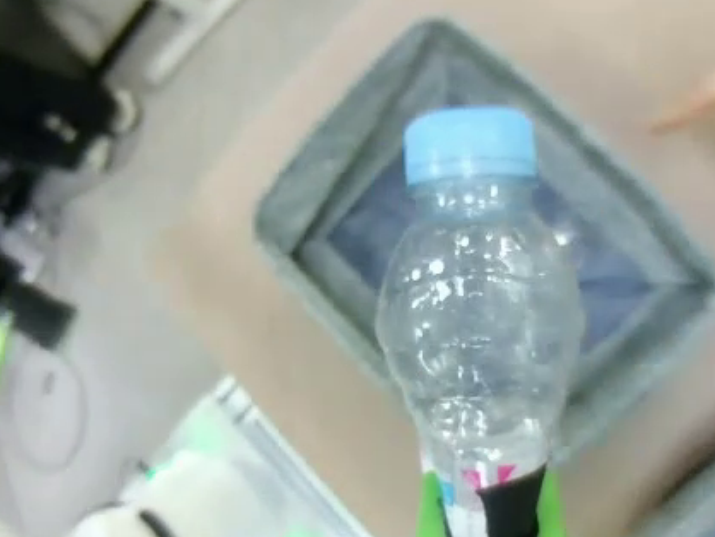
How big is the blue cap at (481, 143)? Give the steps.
Actual span ≈ 3.0 cm
Edge pixels: (403, 148), (533, 140)
Span in the image = √((533 − 403)² + (148 − 140)²) = 130 px
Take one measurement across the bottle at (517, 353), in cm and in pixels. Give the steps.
Actual span ≈ 4.1 cm
Edge pixels: (401, 387), (580, 335)
Span in the image = √((580 − 401)² + (387 − 335)²) = 186 px
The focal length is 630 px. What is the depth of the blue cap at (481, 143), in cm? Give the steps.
Distance from the camera = focal length × actual span ÷ span in the image = 630 × 3.0 ÷ 130 = 14.5 cm
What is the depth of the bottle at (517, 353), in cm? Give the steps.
Distance from the camera = focal length × actual span ÷ span in the image = 630 × 4.1 ÷ 186 = 13.9 cm
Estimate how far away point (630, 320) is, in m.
0.45
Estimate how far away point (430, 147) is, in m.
0.14
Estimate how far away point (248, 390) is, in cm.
53.2
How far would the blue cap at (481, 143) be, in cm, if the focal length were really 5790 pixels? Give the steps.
Distance from the camera = focal length × actual span ÷ span in the image = 5790 × 3.0 ÷ 130 = 133.6 cm
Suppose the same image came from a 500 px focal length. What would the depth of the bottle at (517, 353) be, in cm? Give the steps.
Distance from the camera = focal length × actual span ÷ span in the image = 500 × 4.1 ÷ 186 = 11.0 cm
